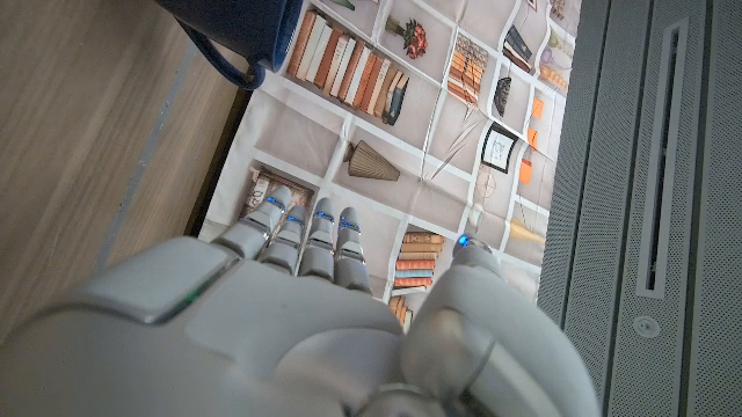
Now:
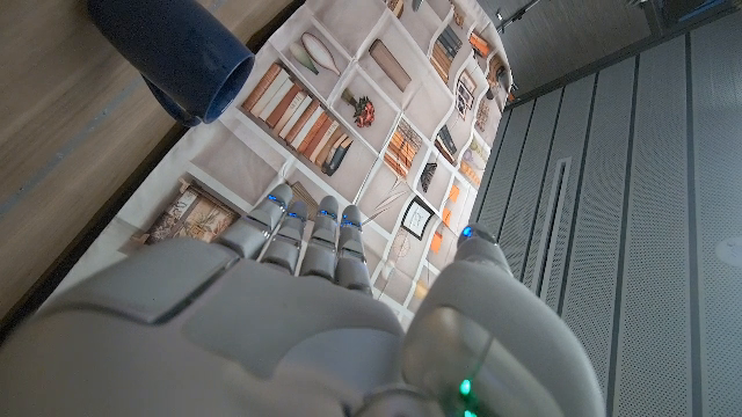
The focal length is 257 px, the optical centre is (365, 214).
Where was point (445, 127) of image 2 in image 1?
[513, 29]
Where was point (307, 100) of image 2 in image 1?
[351, 43]
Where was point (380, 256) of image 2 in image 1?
[464, 201]
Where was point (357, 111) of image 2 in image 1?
[407, 41]
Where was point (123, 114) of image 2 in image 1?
[184, 104]
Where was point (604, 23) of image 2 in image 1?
out of view
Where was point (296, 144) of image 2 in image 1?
[350, 99]
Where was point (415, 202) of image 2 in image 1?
[493, 130]
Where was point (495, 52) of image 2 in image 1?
out of view
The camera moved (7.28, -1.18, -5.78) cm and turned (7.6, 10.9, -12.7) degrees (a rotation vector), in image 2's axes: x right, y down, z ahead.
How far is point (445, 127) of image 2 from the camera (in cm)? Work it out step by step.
Match in image 1: (513, 29)
Lens distortion: small, but non-square pixels can throw off triangulation
Depth ≈ 94.2 cm
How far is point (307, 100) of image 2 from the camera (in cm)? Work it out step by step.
Match in image 1: (351, 43)
Lens distortion: small, but non-square pixels can throw off triangulation
Depth ≈ 64.8 cm
